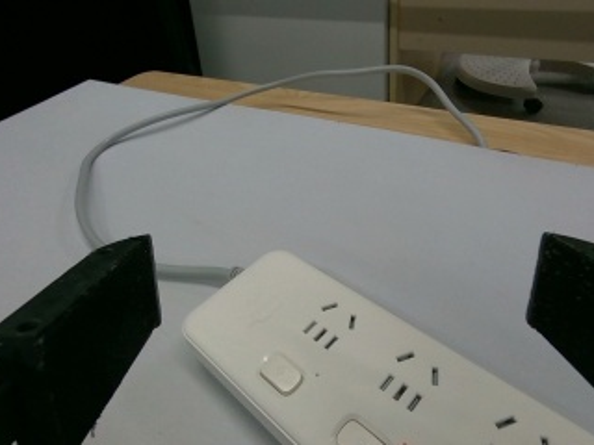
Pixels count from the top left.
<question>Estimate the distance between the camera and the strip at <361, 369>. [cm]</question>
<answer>around 16.5 cm</answer>
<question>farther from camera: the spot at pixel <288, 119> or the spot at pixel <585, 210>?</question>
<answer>the spot at pixel <288, 119></answer>
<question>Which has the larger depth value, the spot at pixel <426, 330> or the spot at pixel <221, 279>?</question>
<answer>the spot at pixel <221, 279></answer>
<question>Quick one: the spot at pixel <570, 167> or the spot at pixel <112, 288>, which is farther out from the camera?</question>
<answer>the spot at pixel <570, 167></answer>
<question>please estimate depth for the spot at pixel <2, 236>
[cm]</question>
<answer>around 31.7 cm</answer>
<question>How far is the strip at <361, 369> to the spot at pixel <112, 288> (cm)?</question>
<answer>around 11.8 cm</answer>
